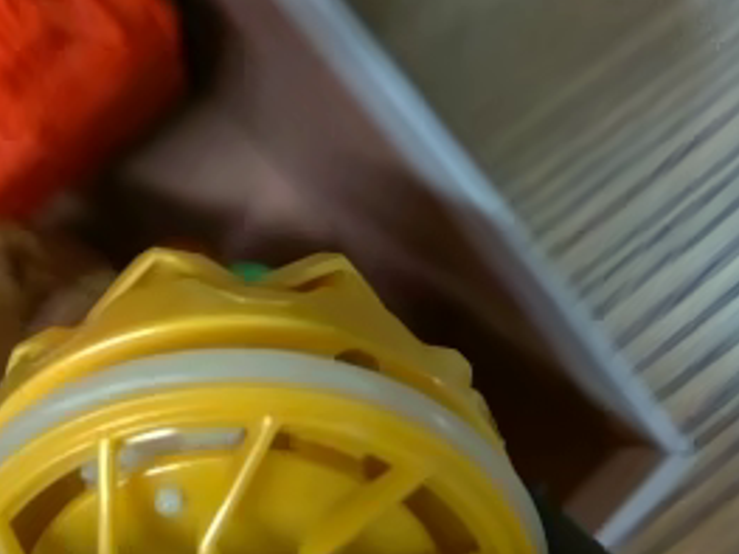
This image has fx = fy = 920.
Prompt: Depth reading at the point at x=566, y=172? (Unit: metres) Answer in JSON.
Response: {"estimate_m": 0.224}

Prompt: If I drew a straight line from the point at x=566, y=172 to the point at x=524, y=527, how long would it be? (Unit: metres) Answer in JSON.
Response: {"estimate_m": 0.157}

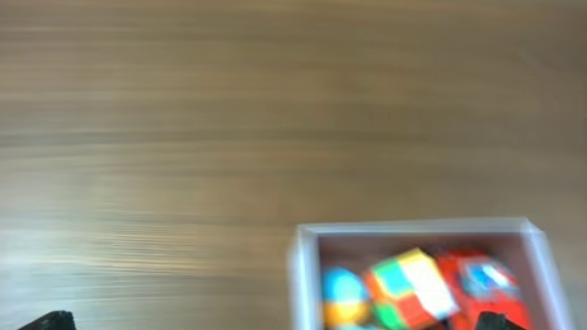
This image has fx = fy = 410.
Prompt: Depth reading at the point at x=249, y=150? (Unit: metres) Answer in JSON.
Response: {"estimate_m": 0.444}

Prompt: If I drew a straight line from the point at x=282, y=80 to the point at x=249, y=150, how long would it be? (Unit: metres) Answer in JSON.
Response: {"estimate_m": 0.102}

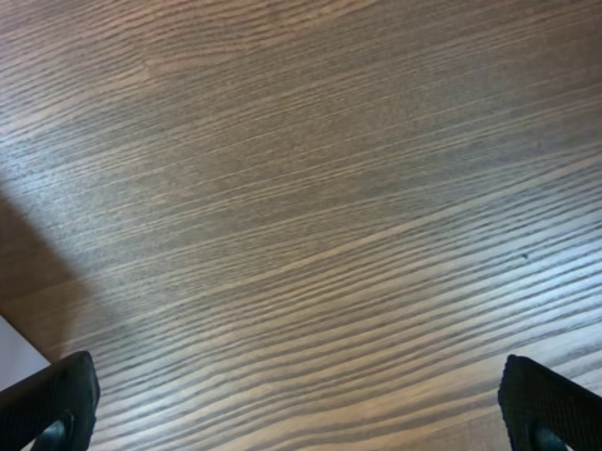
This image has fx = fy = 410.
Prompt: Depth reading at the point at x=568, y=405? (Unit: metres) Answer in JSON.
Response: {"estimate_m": 0.072}

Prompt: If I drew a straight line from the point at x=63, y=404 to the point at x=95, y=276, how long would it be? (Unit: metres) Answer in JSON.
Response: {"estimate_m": 0.178}

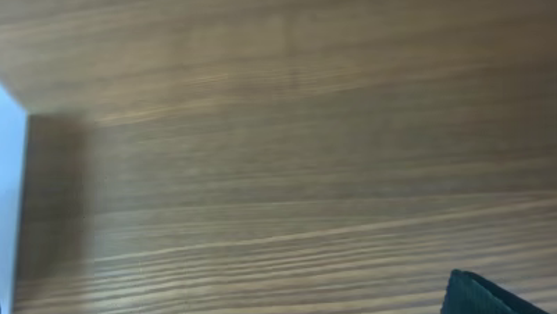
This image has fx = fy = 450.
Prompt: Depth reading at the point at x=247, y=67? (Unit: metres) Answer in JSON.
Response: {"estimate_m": 0.413}

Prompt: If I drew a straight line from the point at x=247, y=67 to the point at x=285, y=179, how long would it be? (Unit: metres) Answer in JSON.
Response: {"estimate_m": 0.118}

